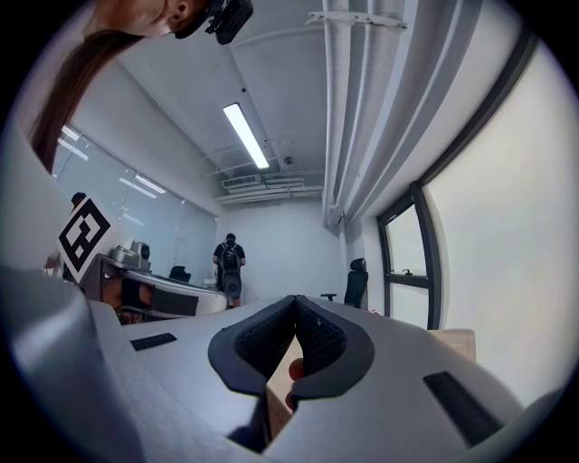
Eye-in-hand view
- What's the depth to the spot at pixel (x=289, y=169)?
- 292.4 centimetres
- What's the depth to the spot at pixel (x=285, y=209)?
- 327.4 centimetres
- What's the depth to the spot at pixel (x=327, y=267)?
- 277.4 centimetres
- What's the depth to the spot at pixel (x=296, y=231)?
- 308.6 centimetres
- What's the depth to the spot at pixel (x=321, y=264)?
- 280.8 centimetres
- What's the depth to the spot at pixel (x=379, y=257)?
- 168.7 centimetres
